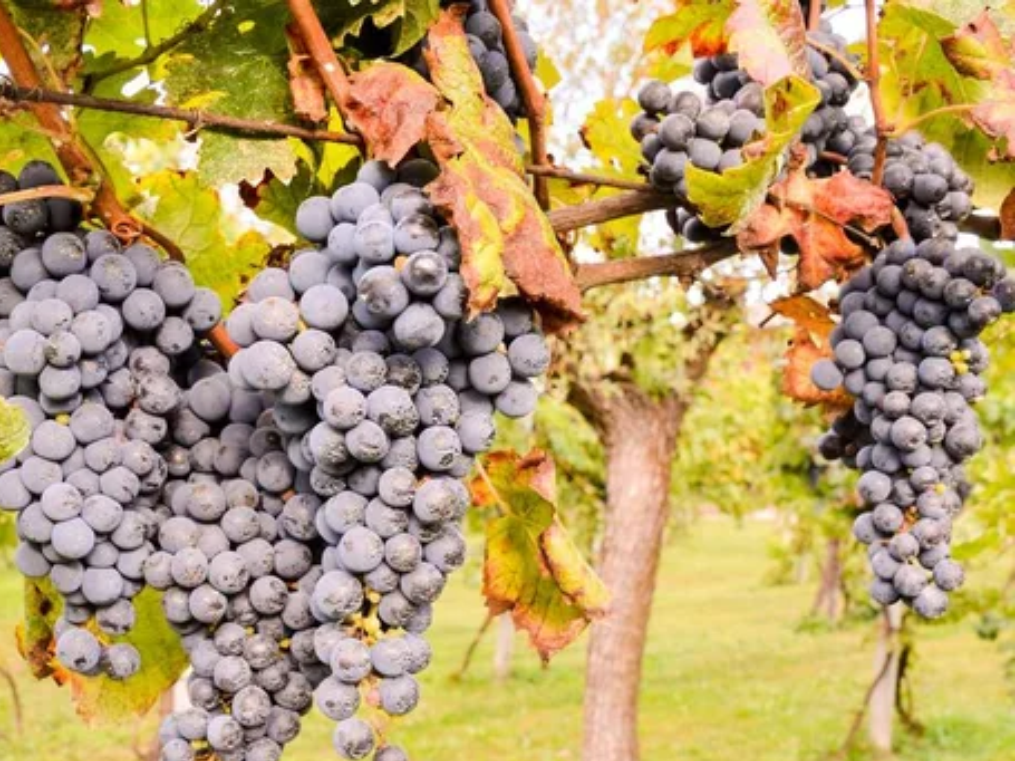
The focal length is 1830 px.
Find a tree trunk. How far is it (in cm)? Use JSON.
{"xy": [627, 610], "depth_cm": 330.9}
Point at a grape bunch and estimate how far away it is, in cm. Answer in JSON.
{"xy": [326, 496], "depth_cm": 64.8}
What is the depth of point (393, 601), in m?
0.627
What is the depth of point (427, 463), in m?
0.626
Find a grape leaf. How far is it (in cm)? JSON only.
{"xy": [491, 190], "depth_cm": 62.7}
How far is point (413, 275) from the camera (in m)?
0.605
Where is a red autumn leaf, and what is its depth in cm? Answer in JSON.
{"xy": [534, 554], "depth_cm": 74.5}
